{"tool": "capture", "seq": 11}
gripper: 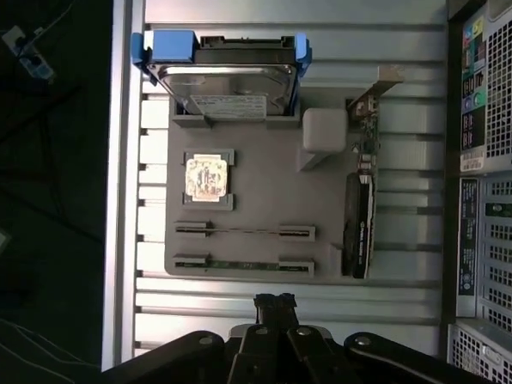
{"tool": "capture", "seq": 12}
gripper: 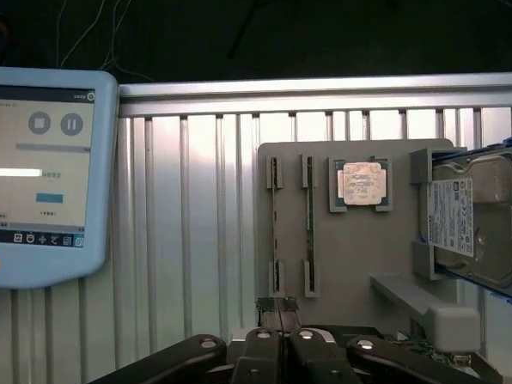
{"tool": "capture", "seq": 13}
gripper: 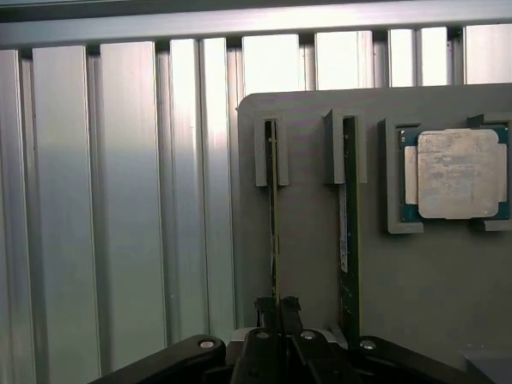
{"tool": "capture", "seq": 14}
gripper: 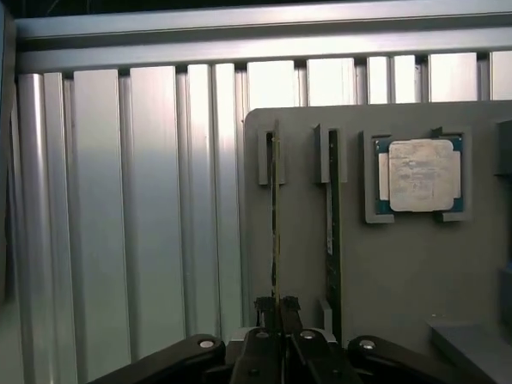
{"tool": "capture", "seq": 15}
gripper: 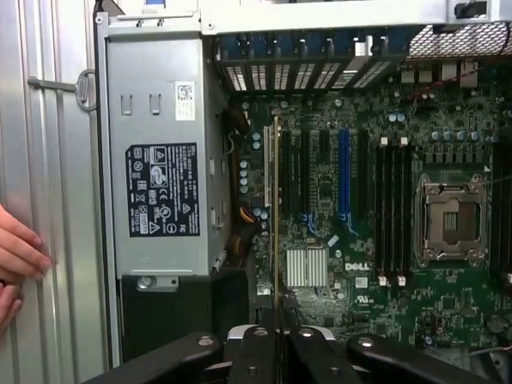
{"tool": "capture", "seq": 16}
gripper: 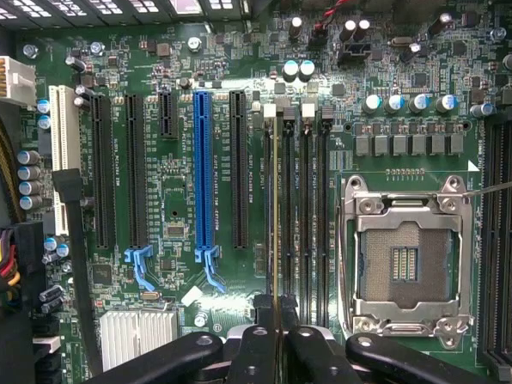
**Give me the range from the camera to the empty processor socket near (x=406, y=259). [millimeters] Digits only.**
195

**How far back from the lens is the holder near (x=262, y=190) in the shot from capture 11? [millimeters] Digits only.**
364

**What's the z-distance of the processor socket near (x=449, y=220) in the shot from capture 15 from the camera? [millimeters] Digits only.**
367

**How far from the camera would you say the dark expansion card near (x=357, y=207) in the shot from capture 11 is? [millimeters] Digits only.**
288

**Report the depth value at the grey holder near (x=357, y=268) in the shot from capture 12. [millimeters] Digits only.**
359

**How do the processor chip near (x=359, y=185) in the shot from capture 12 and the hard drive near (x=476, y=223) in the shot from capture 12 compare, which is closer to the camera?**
hard drive

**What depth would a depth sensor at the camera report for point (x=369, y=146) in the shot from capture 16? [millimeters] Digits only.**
194

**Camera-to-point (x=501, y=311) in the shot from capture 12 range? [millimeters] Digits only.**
361

